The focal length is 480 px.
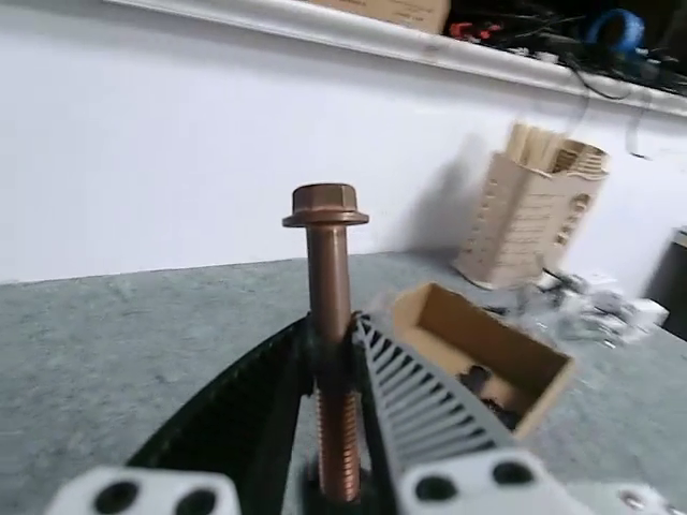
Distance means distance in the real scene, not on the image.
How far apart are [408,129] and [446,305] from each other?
0.219 metres

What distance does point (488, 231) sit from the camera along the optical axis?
587 mm

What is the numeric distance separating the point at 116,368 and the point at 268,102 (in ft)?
0.885

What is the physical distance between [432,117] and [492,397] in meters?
0.329

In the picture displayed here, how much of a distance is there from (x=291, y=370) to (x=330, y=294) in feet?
0.064

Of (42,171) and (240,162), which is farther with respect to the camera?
(240,162)

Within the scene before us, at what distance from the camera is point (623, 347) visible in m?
0.544

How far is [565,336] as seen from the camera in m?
0.519

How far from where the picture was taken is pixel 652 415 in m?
0.436

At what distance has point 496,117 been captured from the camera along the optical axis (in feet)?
2.057

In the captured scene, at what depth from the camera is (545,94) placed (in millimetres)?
652

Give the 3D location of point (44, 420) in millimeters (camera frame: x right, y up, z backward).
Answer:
(-184, -99, -298)

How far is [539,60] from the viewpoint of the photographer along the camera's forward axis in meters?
0.573

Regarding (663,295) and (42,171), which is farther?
(663,295)

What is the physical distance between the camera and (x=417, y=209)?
2.086 ft

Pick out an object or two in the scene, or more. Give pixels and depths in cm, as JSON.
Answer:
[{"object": "bolt", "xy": [327, 311], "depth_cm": 11.4}]

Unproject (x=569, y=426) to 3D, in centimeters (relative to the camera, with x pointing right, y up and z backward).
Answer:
(18.5, -13.7, -39.8)

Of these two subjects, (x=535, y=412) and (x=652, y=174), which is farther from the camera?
(x=652, y=174)
